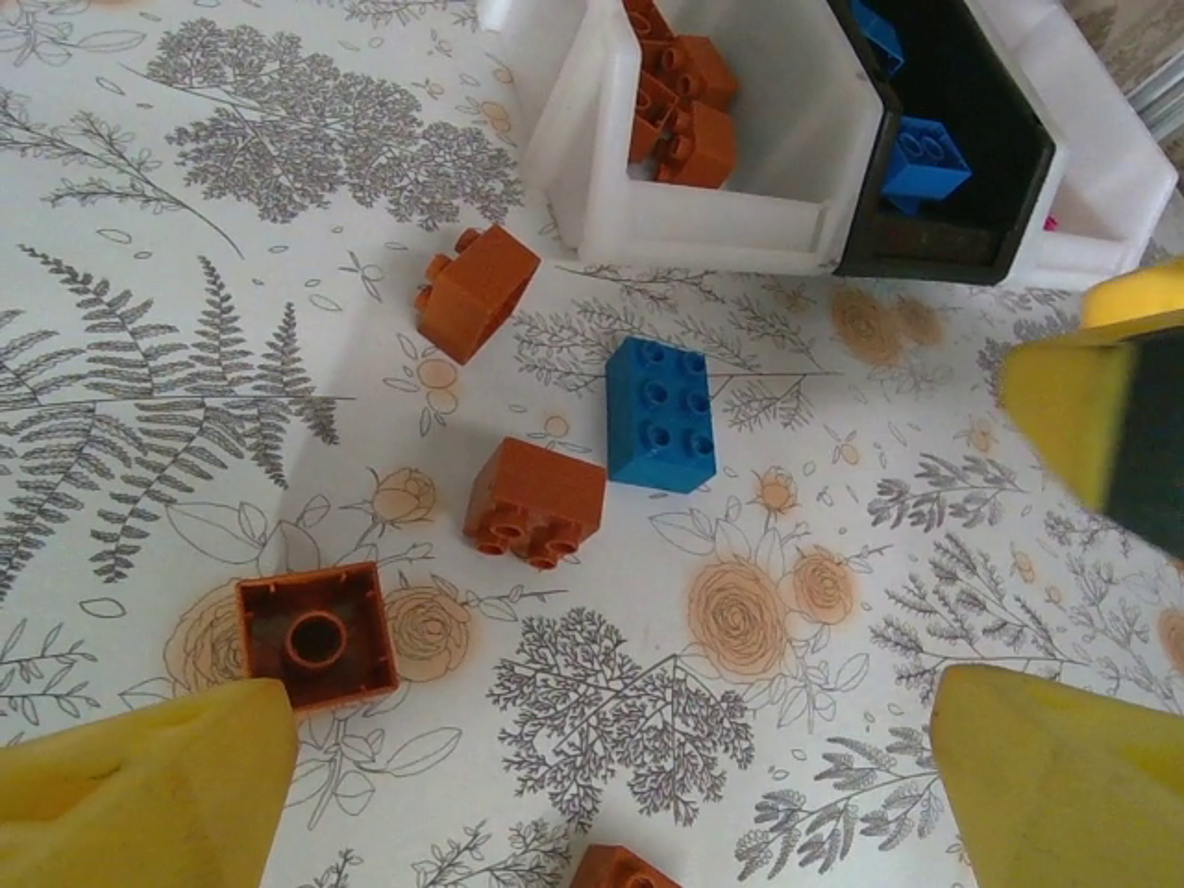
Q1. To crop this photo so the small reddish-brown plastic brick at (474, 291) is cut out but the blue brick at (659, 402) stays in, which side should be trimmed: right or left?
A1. left

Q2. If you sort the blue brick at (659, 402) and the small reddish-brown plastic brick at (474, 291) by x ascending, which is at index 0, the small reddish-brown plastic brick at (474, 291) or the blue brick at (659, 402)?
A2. the small reddish-brown plastic brick

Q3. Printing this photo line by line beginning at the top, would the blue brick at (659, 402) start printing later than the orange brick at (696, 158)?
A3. yes

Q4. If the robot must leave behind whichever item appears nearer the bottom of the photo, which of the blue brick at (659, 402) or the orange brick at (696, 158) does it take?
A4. the orange brick

